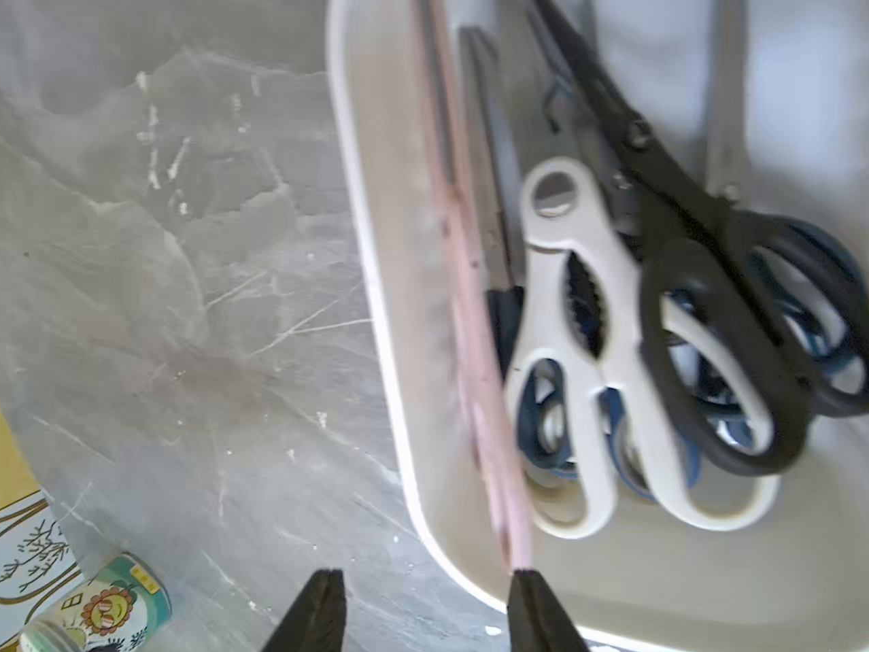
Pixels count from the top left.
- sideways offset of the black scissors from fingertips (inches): 3.5 right
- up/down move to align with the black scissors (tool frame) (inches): 1.9 up
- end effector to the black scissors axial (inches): 3.1
